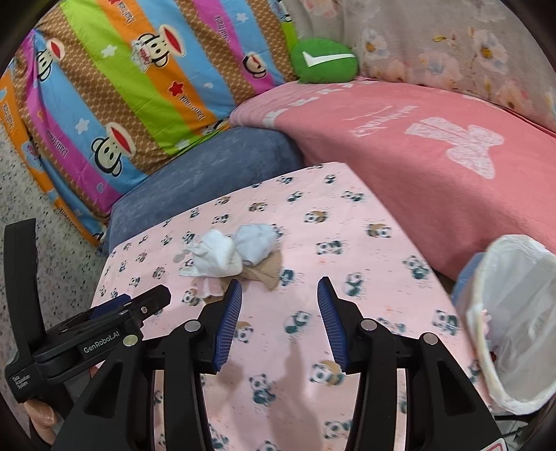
What is the distance between the camera and the surface at <369, 172>?
(A) 91 centimetres
(B) 43 centimetres
Answer: (B)
If I'm looking through this camera, how far away is the surface at <154, 324>?
(A) 57 centimetres
(B) 28 centimetres
Answer: (B)
How far from the camera would you say the surface at <200, 217> is?
(A) 43 centimetres
(B) 29 centimetres
(C) 65 centimetres
Answer: (A)
Could you tell me how far apart the surface at <256, 58> and the surface at <316, 53> really are?
(A) 88 centimetres
(B) 52 centimetres
(C) 19 centimetres
(D) 31 centimetres
Answer: (D)
